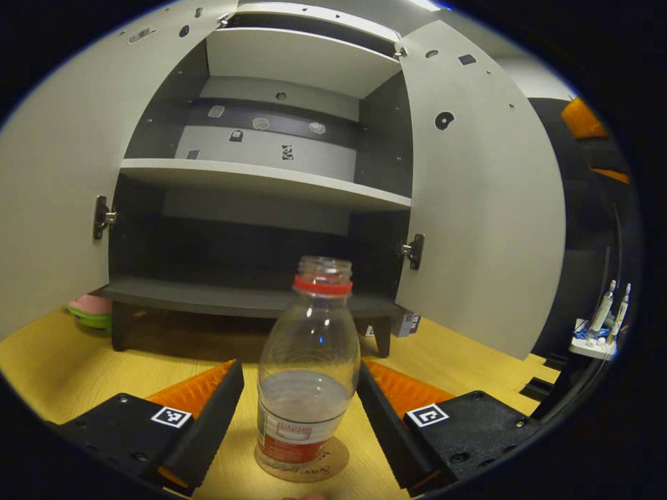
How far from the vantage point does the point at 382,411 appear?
0.266 ft

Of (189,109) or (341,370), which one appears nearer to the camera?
(341,370)

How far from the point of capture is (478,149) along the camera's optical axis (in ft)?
0.77

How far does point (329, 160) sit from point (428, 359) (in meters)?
0.62

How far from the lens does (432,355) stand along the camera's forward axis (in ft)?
1.45

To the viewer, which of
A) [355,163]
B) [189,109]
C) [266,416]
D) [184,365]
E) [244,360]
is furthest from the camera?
[355,163]

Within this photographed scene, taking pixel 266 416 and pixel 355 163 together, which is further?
pixel 355 163

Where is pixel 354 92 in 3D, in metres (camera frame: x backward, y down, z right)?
(-0.548, -0.559, 0.088)

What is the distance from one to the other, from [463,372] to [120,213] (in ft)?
2.36

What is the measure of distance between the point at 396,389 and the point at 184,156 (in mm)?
637

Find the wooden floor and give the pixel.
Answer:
(61,365)

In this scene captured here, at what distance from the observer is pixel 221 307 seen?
11.08 inches

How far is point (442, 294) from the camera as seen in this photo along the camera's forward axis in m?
0.29

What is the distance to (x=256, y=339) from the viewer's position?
39.8 centimetres

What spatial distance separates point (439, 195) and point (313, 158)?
38.0 centimetres

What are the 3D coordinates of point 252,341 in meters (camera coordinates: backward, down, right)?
(-0.388, 0.204, -0.152)

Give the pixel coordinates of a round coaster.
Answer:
[322,464]

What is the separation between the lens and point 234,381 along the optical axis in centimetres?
11.1

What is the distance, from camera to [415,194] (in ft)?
1.21
